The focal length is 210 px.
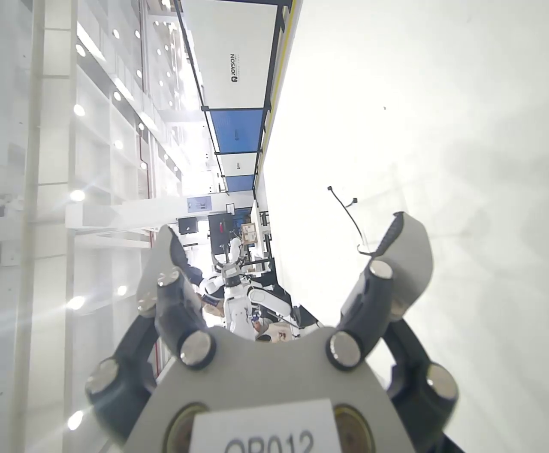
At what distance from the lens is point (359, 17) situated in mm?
213

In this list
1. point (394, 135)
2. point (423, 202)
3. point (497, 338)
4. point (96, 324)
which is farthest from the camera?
point (96, 324)

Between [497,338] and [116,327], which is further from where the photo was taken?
[116,327]

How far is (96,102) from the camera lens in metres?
5.12

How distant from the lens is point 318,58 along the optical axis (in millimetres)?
307

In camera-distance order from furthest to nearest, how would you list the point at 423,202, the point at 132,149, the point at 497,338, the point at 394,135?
the point at 132,149 > the point at 394,135 > the point at 423,202 > the point at 497,338

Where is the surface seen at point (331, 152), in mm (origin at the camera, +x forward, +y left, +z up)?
(307, -86, 100)

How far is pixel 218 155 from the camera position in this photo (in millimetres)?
4270

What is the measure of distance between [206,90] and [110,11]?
547.3cm

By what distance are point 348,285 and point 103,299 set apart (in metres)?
6.45

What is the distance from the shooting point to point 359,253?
0.26m

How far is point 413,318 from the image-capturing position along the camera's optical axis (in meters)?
0.18

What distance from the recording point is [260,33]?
7.085 feet

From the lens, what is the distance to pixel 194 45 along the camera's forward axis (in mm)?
2137

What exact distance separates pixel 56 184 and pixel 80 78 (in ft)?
9.02

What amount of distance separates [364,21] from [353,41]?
0.02 meters

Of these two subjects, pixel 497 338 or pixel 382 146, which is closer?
pixel 497 338

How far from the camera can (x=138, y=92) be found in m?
5.76

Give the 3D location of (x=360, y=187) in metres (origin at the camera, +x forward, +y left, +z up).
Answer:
(0.243, -0.104, 0.035)

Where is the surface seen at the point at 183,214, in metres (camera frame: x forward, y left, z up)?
(5.750, 2.836, 0.019)

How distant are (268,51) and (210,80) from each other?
83.9cm

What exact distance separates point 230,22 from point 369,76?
264.1 centimetres

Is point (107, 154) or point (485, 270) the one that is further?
point (107, 154)
